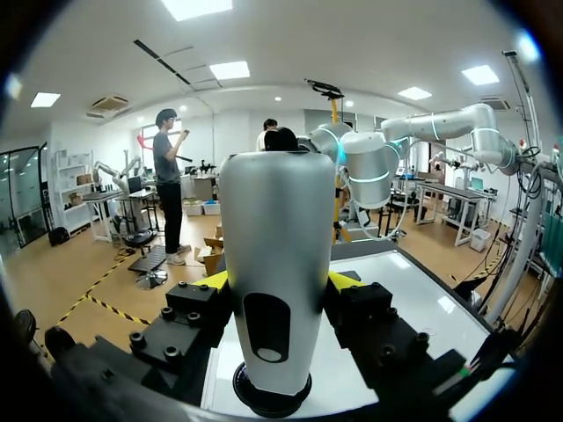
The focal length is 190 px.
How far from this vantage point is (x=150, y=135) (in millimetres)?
4385

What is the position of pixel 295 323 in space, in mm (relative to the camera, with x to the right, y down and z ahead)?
(7, 61, 81)

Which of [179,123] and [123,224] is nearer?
[123,224]

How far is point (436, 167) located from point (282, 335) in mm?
3661

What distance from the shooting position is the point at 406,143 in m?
0.574

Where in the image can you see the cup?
(271, 400)

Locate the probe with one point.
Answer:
[277, 273]

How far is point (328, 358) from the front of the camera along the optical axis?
234 mm

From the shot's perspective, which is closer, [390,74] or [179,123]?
[390,74]

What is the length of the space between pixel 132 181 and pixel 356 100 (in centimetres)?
484.2

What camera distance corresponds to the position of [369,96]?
3.350 m

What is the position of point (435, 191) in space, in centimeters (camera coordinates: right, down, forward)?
(247.2, -22.4, 220.9)

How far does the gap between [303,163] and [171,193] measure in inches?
82.88

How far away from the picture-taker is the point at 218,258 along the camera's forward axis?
4.717ft

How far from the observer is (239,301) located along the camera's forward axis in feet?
0.277

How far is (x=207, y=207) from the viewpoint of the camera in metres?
3.590

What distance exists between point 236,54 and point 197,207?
294.6 centimetres

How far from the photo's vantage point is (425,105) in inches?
127.12

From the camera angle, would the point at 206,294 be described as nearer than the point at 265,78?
Yes
